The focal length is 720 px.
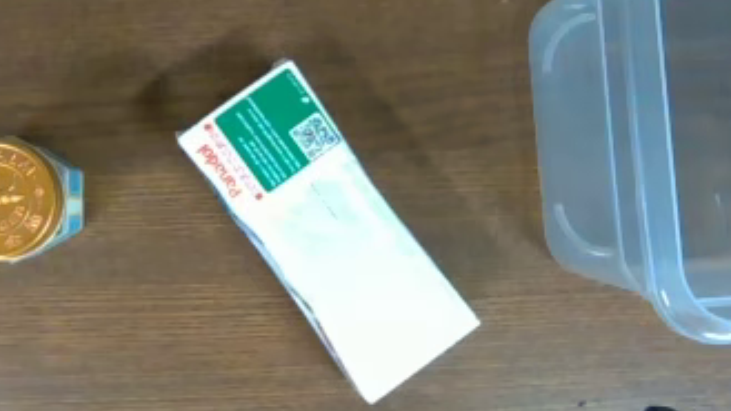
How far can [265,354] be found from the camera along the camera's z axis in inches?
11.39

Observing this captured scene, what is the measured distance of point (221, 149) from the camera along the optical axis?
25.8 cm

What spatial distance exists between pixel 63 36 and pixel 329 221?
13.0cm

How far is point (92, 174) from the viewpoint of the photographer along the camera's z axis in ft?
0.909

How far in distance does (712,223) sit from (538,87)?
0.095 meters

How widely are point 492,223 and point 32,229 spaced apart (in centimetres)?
18.0

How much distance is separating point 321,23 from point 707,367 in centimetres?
21.9

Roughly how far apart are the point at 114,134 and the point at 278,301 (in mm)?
94

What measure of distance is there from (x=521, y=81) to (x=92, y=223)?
18.5cm

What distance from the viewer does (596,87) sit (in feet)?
0.819

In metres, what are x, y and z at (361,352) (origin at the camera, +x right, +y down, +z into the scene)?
(-0.002, 0.054, 0.267)

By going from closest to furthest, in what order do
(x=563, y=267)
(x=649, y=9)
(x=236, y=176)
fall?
(x=649, y=9) → (x=236, y=176) → (x=563, y=267)

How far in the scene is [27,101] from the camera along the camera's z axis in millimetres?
272

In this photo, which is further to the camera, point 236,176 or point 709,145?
point 709,145

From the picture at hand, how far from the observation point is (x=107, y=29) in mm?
278

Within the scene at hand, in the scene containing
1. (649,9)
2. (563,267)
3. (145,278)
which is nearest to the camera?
(649,9)

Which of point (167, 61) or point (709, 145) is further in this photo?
point (709, 145)

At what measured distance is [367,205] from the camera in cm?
26.5

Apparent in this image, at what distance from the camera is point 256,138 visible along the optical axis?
0.853ft

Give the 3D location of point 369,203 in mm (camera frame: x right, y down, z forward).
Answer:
(1, -1, 265)

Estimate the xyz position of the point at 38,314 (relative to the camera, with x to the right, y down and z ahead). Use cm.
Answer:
(-12.9, 4.3, 27.3)

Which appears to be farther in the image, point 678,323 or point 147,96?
point 147,96

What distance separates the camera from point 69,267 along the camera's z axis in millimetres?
275
